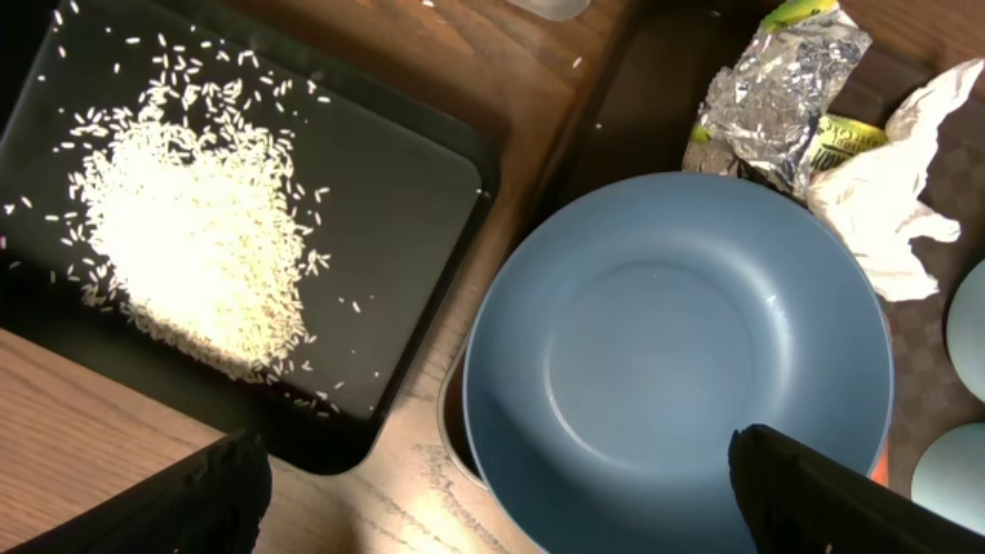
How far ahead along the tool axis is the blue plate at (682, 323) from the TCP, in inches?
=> 6.6 in
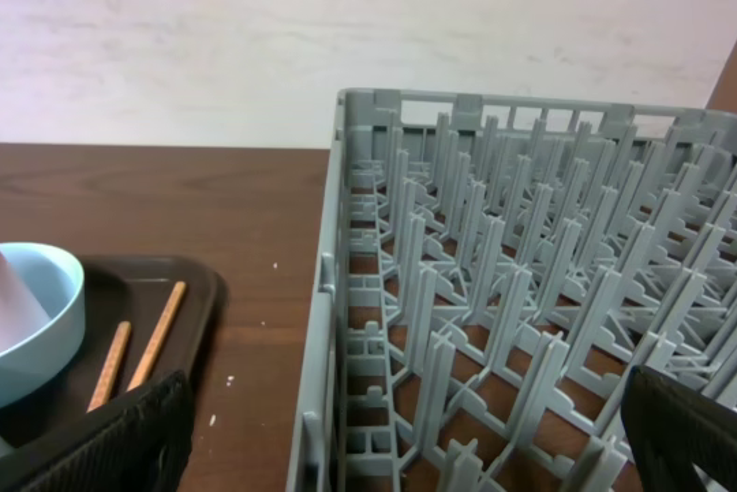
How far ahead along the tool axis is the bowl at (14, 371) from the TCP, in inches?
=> 4.5 in
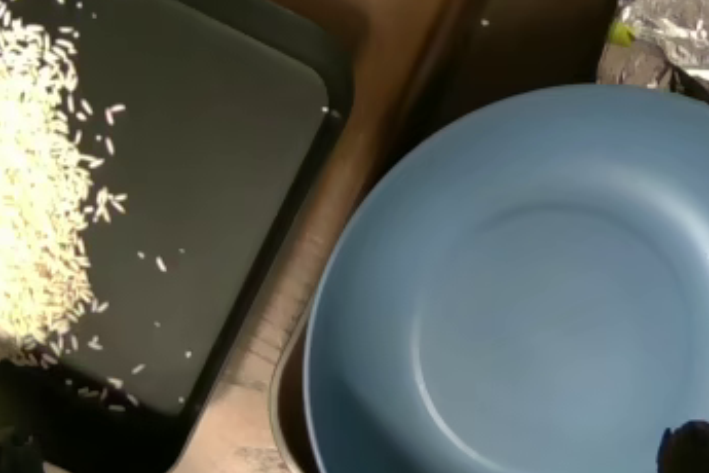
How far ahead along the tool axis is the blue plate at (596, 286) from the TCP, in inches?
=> 6.6 in
